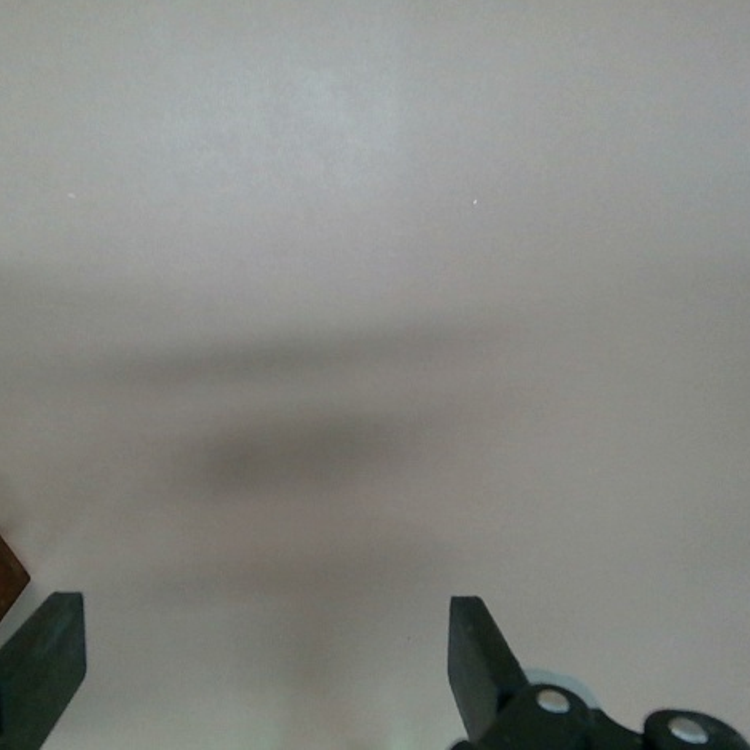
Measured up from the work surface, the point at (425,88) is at 0.00 m.
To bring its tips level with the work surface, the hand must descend 0.39 m.
